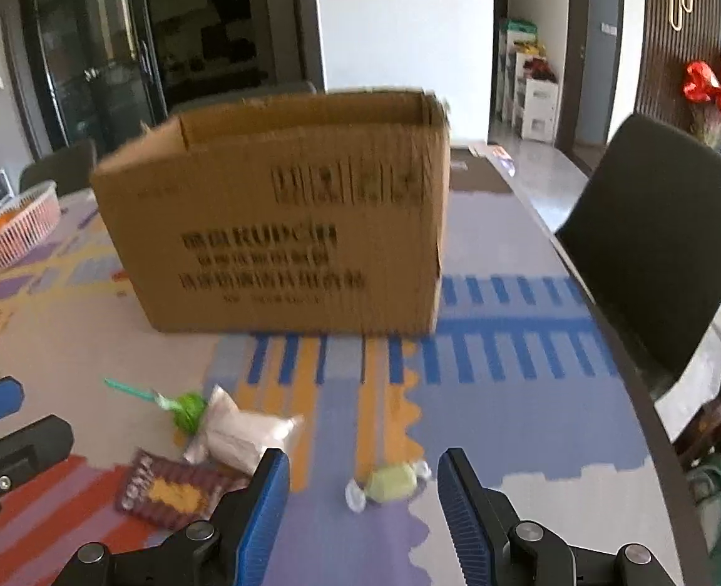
[request] What depth would a depth sensor at the camera report for the spot at pixel x=415, y=424?
A. 0.956 meters B. 0.464 meters C. 0.225 meters D. 1.969 meters
[reply] C.
[request] What is the depth value of the spot at pixel x=547, y=176?
A. 1.334 meters B. 2.537 meters
[reply] B.
[request] Which is the closer of the two, the spot at pixel x=362, y=451 or the spot at pixel x=320, y=542?
A. the spot at pixel x=362, y=451 B. the spot at pixel x=320, y=542
[reply] B.
[request] Estimate depth: the spot at pixel x=504, y=571.
A. 0.059 meters B. 0.028 meters C. 0.124 meters
[reply] A.
